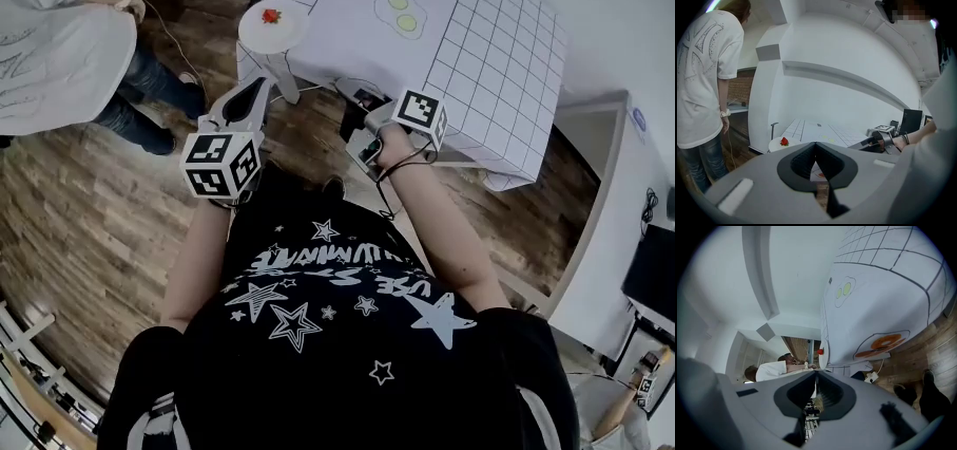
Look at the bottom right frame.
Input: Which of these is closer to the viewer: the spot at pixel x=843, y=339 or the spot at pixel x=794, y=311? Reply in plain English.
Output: The spot at pixel x=843, y=339 sits closer.
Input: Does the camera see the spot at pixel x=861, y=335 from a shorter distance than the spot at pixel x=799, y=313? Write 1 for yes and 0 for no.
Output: 1
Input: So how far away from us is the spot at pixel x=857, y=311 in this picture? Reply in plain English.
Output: It's roughly 11.0 centimetres from the lens.
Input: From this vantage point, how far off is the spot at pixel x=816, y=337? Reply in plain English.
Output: Depth: 111.3 centimetres.
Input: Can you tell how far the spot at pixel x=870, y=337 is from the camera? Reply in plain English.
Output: About 7.8 centimetres.
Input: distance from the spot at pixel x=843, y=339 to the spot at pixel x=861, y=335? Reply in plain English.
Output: Best guess: 6.1 centimetres.
